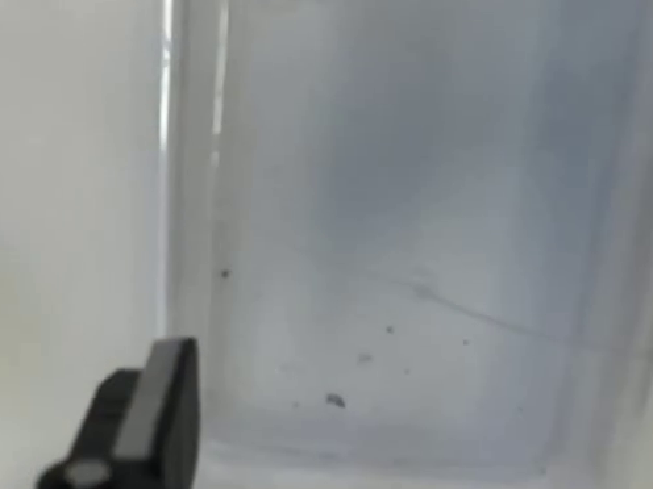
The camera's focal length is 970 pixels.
From the viewpoint of this photo, the point at 456,320 is 10 in away.
The picture puts the point at 370,226 at a depth of 9 in.
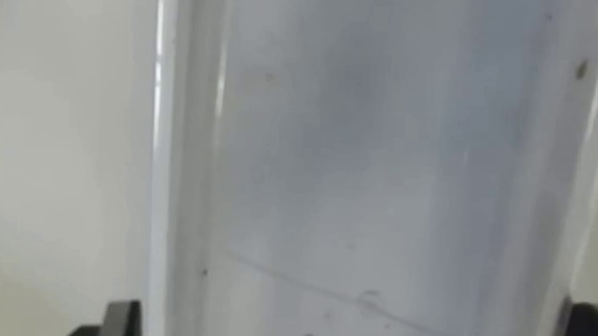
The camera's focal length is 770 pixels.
From the viewpoint of this photo, the point at 214,228 is 9 in away.
The picture puts the point at 143,202 at a depth of 9 in.
